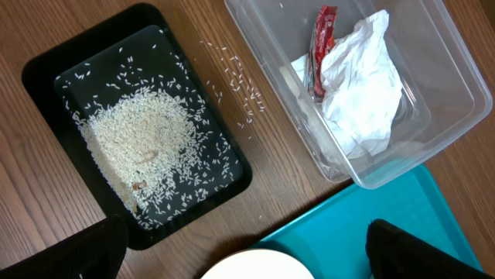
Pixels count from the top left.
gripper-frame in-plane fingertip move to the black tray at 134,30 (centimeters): 15.5 to the left and 5.7 up
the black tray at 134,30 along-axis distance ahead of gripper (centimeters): 30.0
